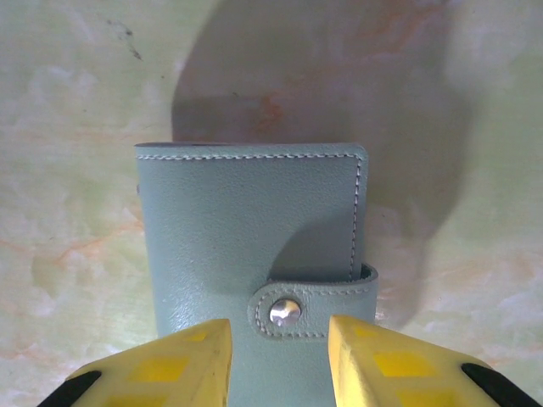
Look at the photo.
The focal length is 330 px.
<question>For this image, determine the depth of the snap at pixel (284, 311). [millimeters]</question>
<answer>Approx. 106 millimeters.</answer>
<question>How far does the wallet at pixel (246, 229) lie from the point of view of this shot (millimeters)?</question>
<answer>Approx. 102 millimeters.</answer>
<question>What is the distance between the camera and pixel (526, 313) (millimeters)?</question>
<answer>Approx. 123 millimeters.</answer>
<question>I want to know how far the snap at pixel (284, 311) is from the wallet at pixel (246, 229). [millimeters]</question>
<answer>Approx. 29 millimeters.</answer>
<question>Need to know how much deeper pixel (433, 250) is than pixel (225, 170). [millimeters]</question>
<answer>Approx. 22 millimeters.</answer>
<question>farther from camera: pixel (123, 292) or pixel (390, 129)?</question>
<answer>Pixel (123, 292).</answer>
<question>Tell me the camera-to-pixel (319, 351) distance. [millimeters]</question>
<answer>Approx. 111 millimeters.</answer>
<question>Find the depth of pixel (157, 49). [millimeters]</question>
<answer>Approx. 112 millimeters.</answer>
